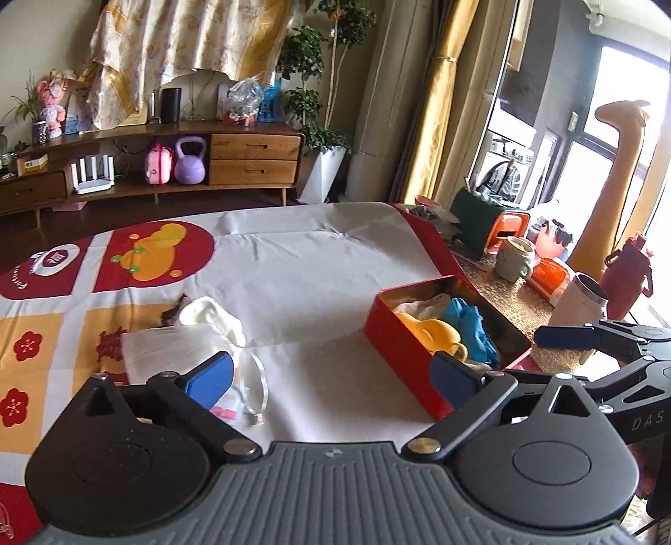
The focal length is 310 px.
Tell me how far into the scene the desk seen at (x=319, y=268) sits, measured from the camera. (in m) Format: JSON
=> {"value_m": 0.52}
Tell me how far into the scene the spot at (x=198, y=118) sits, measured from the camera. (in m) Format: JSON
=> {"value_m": 1.53}
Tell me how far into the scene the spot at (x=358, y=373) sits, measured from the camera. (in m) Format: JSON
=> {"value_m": 0.35}
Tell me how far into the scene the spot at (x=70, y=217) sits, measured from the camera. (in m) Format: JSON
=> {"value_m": 1.25}
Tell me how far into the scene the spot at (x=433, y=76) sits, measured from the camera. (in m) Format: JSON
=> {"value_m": 1.36}
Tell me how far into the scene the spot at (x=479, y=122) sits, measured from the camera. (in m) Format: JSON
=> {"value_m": 1.47}
